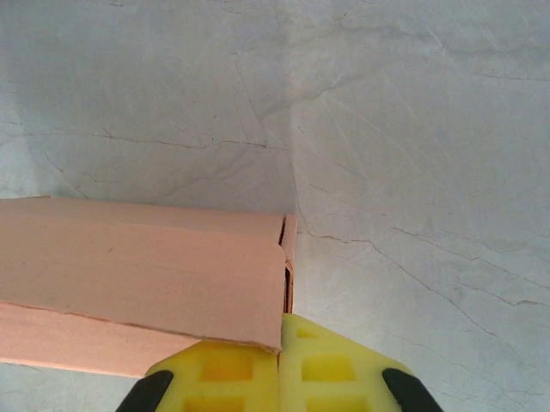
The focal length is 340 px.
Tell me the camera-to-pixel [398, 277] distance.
20 cm
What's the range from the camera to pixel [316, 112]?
20 cm
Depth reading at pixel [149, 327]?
7 cm
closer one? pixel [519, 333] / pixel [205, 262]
Pixel [205, 262]
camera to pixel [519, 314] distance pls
19 cm
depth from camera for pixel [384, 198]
20 cm
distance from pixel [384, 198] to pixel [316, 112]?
6 cm
